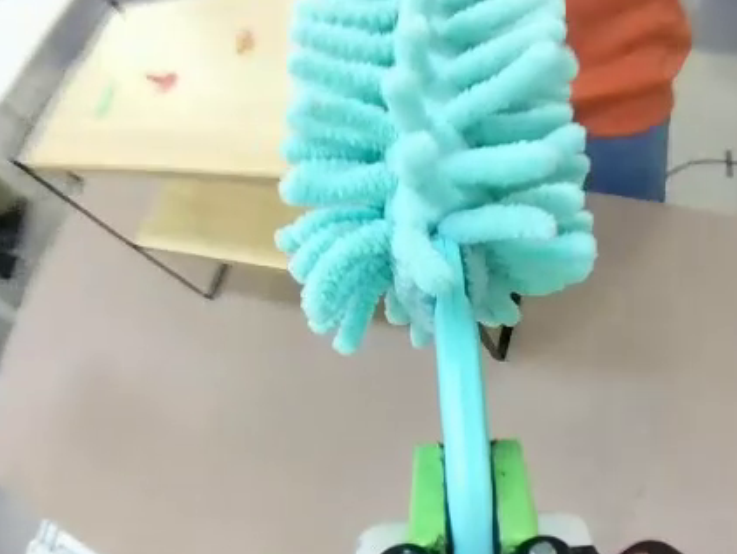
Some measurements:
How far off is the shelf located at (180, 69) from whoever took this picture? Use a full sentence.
The photo places the shelf located at (180, 69) at a depth of 494 millimeters.
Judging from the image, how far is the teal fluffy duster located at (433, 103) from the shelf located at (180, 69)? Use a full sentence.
Between the teal fluffy duster located at (433, 103) and the shelf located at (180, 69), the distance is 418 millimeters.
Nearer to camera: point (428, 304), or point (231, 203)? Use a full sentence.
Of the two, point (428, 304) and point (231, 203), the one nearest the camera is point (428, 304).
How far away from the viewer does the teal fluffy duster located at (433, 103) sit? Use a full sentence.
Judging by eye, the teal fluffy duster located at (433, 103) is 137 millimeters from the camera.
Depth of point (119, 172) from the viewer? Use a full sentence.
From where the picture was taken, point (119, 172) is about 476 millimeters away.
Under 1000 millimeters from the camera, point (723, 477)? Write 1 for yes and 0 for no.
1
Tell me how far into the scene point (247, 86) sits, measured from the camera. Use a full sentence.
Looking through the camera, point (247, 86) is about 445 millimeters away.
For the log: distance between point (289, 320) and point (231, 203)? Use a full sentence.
Measured point to point, point (289, 320) and point (231, 203) are 177 millimeters apart.
